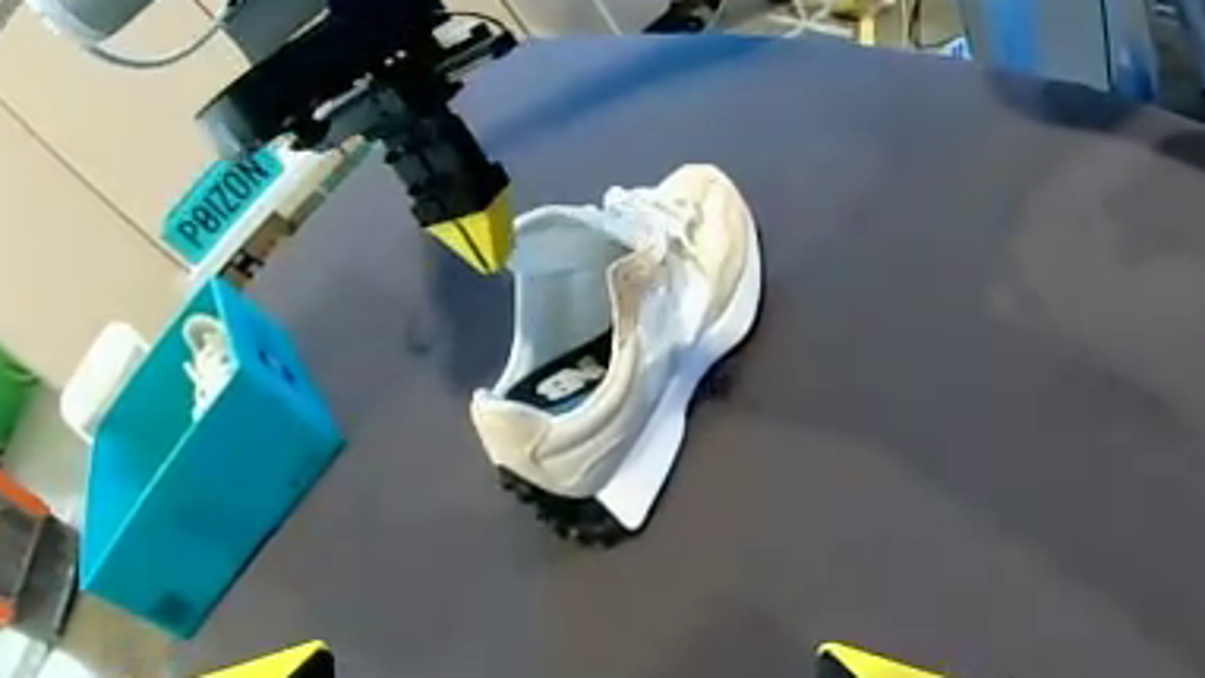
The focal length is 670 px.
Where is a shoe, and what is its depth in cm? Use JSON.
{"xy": [635, 291], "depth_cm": 37.7}
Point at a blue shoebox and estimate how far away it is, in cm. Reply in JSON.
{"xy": [187, 496], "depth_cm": 55.4}
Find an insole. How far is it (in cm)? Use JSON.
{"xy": [559, 386], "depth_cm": 39.8}
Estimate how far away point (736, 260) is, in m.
0.426
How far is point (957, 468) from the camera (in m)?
0.318
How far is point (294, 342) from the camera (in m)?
0.851
